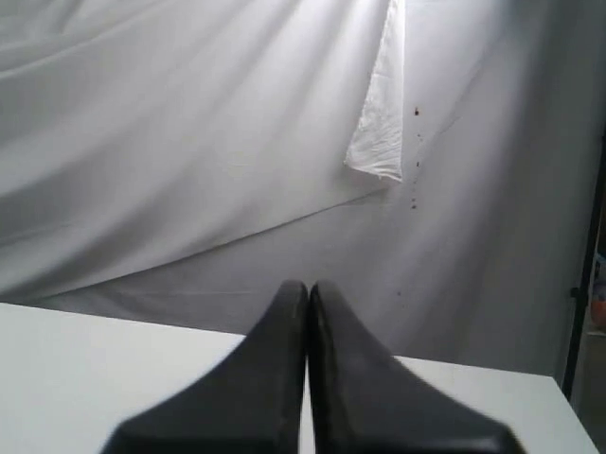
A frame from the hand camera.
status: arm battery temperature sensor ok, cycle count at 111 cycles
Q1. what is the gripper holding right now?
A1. the gripper isn't holding anything.

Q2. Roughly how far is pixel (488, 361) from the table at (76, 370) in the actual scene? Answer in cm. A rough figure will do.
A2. 105 centimetres

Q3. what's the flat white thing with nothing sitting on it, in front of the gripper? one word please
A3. table

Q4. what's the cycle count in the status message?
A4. 111 cycles

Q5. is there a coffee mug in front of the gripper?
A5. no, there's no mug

